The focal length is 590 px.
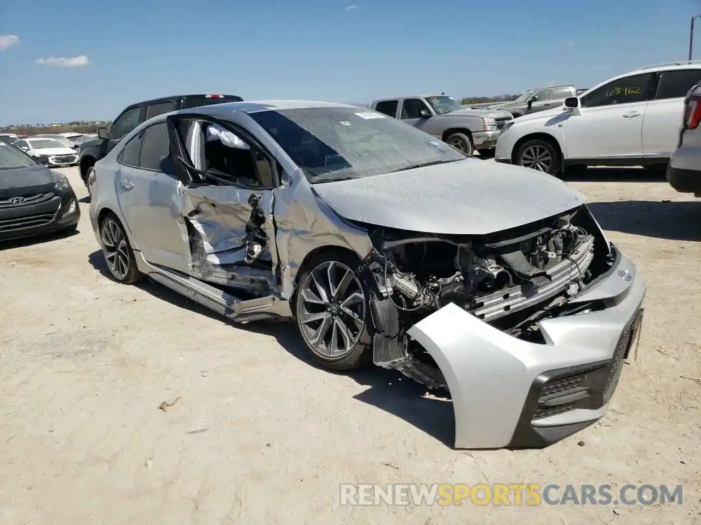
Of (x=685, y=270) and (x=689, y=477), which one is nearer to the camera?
(x=689, y=477)

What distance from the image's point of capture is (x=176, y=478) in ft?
9.60

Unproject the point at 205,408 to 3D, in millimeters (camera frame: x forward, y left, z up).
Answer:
(3576, 880, -887)

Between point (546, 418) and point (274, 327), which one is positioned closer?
point (546, 418)

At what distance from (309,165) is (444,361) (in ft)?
5.84

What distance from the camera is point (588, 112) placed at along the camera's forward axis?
9.72 meters

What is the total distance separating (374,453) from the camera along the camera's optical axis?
9.89 ft

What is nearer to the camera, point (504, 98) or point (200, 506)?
point (200, 506)

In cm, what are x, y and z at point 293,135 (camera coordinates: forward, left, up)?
(427, 41, 92)

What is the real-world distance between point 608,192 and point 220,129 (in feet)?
22.2

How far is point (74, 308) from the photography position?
221 inches

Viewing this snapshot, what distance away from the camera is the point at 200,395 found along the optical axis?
375 centimetres

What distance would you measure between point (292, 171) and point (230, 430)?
1721 mm

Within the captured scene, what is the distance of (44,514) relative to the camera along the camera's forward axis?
8.97 ft

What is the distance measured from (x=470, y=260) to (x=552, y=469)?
111 centimetres

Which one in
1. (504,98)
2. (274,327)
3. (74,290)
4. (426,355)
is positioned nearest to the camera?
(426,355)

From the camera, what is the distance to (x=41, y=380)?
4.09 meters

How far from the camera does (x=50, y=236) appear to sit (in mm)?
9219

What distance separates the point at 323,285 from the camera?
379 cm

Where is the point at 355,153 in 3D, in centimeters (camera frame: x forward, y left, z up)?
(427, -3, 79)

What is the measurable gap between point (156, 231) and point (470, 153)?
10728 mm

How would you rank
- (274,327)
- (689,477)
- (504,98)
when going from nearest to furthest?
(689,477)
(274,327)
(504,98)

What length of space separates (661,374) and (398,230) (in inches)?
73.1
